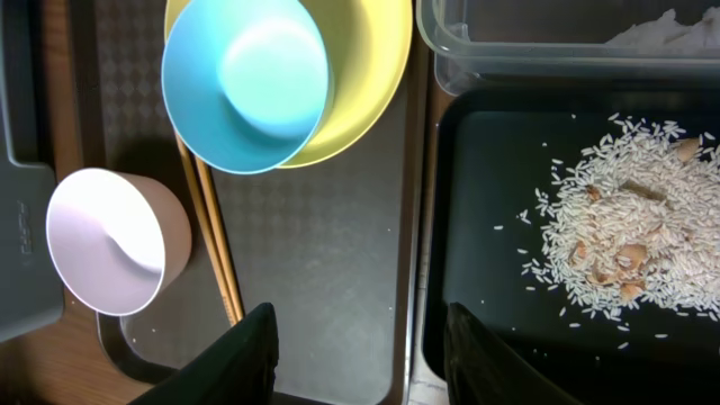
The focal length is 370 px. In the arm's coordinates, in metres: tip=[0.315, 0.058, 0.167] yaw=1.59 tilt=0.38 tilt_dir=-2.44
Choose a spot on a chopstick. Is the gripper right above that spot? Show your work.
Chopstick: at (206, 235)
Where the gripper would land: (418, 218)
Offset right in the picture ≈ -0.179 m
Offset up in the picture ≈ -0.024 m
Picture right, in the arm's axes = (cos(yaw), sin(yaw)) = (cos(1.59), sin(1.59)) = (-0.019, 1.000)
Picture up, in the arm's axes = (-sin(yaw), cos(yaw)) = (-1.000, -0.019)
Move = offset right * picture right + offset up * picture up = -0.179 * (-0.019, 1.000) + (-0.024) * (-1.000, -0.019) = (0.027, -0.179) m
New position = tip + move = (0.315, 0.058) + (0.027, -0.179) = (0.342, -0.121) m
Length of the move = sqrt(0.027^2 + (-0.179)^2) = 0.181 m
Lined up (within 0.02 m)? 0.181 >= 0.02, so no
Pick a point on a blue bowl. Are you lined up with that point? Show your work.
Blue bowl: at (245, 66)
Where the gripper would land: (418, 218)
Offset right in the picture ≈ -0.132 m
Offset up in the picture ≈ 0.112 m
Picture right, in the arm's axes = (cos(yaw), sin(yaw)) = (cos(1.59), sin(1.59)) = (-0.019, 1.000)
Picture up, in the arm's axes = (-sin(yaw), cos(yaw)) = (-1.000, -0.019)
Move = offset right * picture right + offset up * picture up = -0.132 * (-0.019, 1.000) + 0.112 * (-1.000, -0.019) = (-0.109, -0.134) m
New position = tip + move = (0.315, 0.058) + (-0.109, -0.134) = (0.206, -0.076) m
Length of the move = sqrt((-0.109)^2 + (-0.134)^2) = 0.173 m
Lined up (within 0.02 m)? 0.173 >= 0.02, so no
